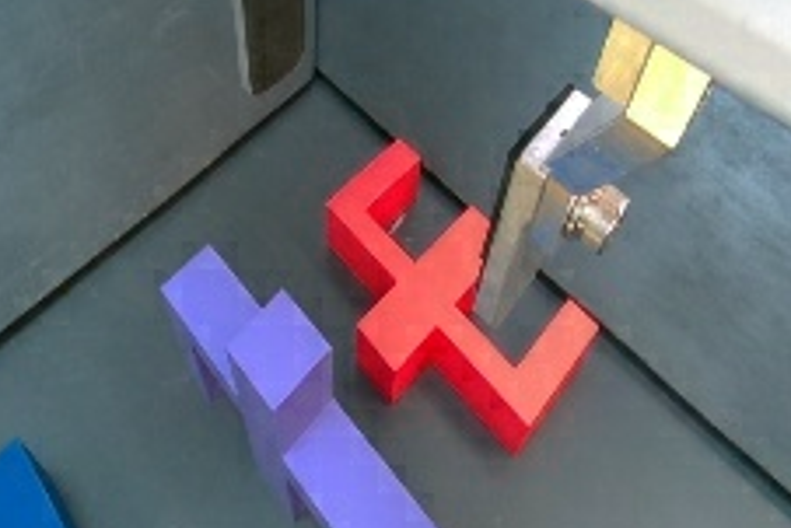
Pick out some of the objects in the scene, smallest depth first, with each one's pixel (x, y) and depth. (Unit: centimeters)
1. purple block: [281, 365]; 21.2 cm
2. purple block: [208, 302]; 26.4 cm
3. red block: [418, 319]; 30.4 cm

